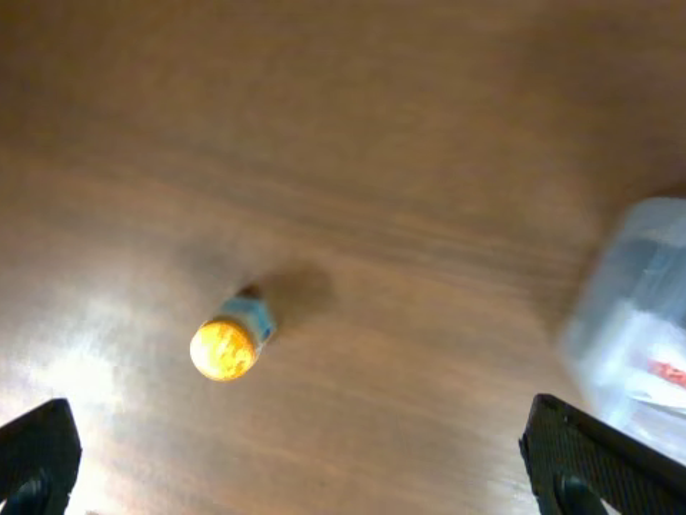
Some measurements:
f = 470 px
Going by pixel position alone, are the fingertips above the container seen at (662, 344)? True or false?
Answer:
False.
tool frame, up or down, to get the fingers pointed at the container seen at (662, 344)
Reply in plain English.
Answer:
The gripper should go down.
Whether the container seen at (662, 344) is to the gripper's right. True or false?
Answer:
True
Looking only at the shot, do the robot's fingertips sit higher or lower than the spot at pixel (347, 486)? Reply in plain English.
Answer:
In the shot, the robot's fingertips appear higher than the spot at pixel (347, 486).
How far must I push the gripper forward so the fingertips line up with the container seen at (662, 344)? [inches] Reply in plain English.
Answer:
Approximately 5.8 in.
